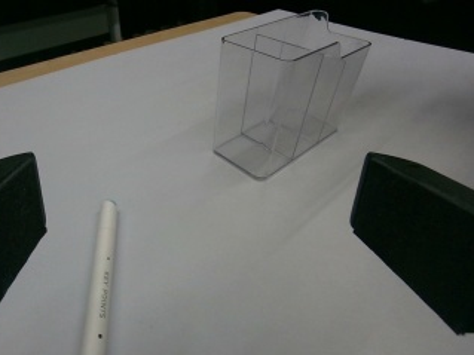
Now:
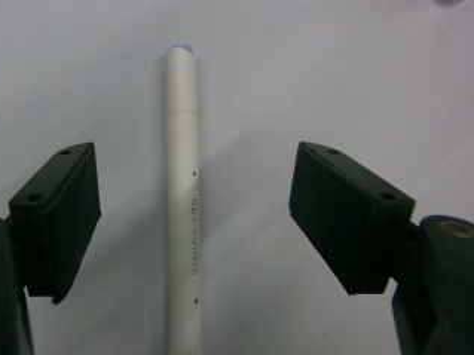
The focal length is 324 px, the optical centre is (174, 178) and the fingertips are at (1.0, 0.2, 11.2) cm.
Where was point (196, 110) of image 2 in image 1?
[114, 228]
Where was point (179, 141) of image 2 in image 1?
[100, 242]
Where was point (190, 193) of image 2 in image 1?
[104, 268]
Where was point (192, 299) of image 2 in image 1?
[97, 334]
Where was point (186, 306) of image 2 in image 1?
[91, 338]
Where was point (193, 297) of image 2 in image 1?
[98, 333]
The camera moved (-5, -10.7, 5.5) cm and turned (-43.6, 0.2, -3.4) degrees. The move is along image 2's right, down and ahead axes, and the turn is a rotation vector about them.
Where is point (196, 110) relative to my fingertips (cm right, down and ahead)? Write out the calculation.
In image 1: (114, 228)
Lens distortion: small
Corrected for the turn = (114, 228) rotated by (43.6, -0.2, 3.4) degrees = (105, -52)
Disparity in y = -52 - 110 = -162 px
Pixels from centre = -52 - 178 = -230 px
Depth = (focal length * move down - pixels from centre * move ahead) / disparity = (324 * (-10.7) - (-230) * 5.5) / (-162) = (-3466.8 - (-1265)) / (-162) = -2201.8 / (-162) = 13.6 cm
Right of the camera = (x - centre x) * depth / focal length = (196 - 174) * 13.6 / 324 = 0.9 cm
Down from the camera = (y - centre y) * depth / focal length = (110 - 178) * 13.6 / 324 = -2.9 cm
Offset = (right, down, depth) - fingertips = (0.9, -2.9, 13.6) - (1.0, 0.2, 11.2) = (-0.1, -3.1, 2.4) cm
Between the fingers? no
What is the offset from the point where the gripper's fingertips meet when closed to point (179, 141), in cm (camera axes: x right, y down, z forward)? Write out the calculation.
In image 1: (100, 242)
Lens distortion: small
Corrected for the turn = (100, 242) rotated by (43.6, -0.2, 3.4) degrees = (90, -34)
Disparity in y = -34 - 141 = -175 px
Pixels from centre = -34 - 178 = -212 px
Depth = (focal length * move down - pixels from centre * move ahead) / disparity = (324 * (-10.7) - (-212) * 5.5) / (-175) = (-3466.8 - (-1166)) / (-175) = -2300.8 / (-175) = 13.1 cm
Right of the camera = (x - centre x) * depth / focal length = (179 - 174) * 13.1 / 324 = 0.2 cm
Down from the camera = (y - centre y) * depth / focal length = (141 - 178) * 13.1 / 324 = -1.5 cm
Offset = (right, down, depth) - fingertips = (0.2, -1.5, 13.1) - (1.0, 0.2, 11.2) = (-0.8, -1.7, 1.9) cm
Between the fingers? no
